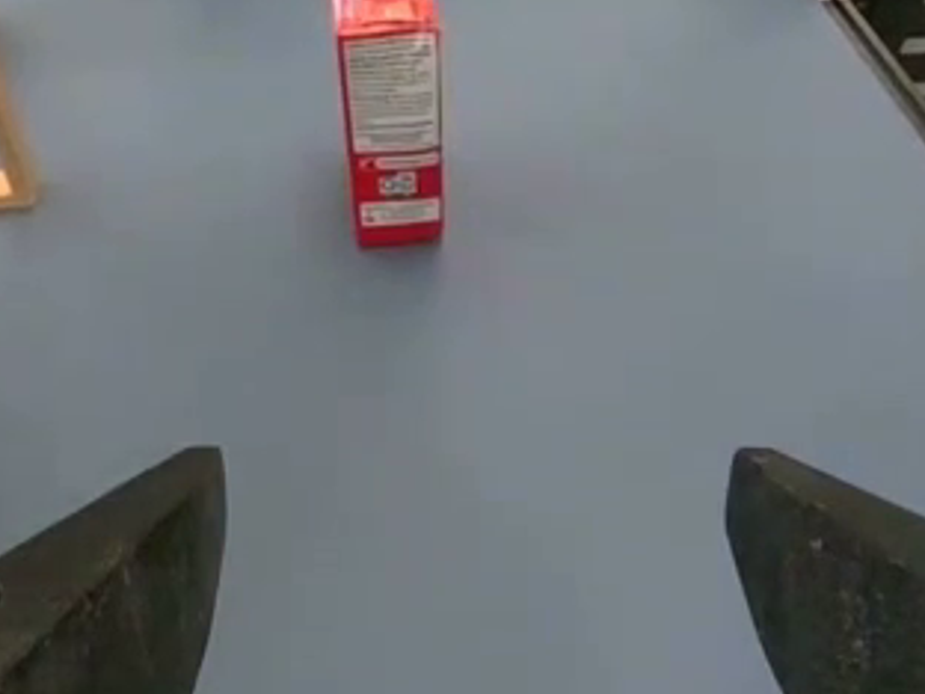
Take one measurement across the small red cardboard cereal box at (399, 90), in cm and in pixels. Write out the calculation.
Physical span ≈ 4.1 cm
Edges: (341, 96), (441, 86)
Apparent span = √((441 - 341)² + (96 - 86)²) = 100 px
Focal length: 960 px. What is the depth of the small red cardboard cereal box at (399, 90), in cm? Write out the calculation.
Depth = focal length · physical span / apparent span = 960 · 4.1 / 100 = 39.4 cm
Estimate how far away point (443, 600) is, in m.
0.34
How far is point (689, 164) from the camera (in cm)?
50.0
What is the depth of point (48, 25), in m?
0.58
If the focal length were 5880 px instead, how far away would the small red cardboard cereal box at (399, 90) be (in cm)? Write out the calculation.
Depth = focal length · physical span / apparent span = 5880 · 4.1 / 100 = 241.1 cm
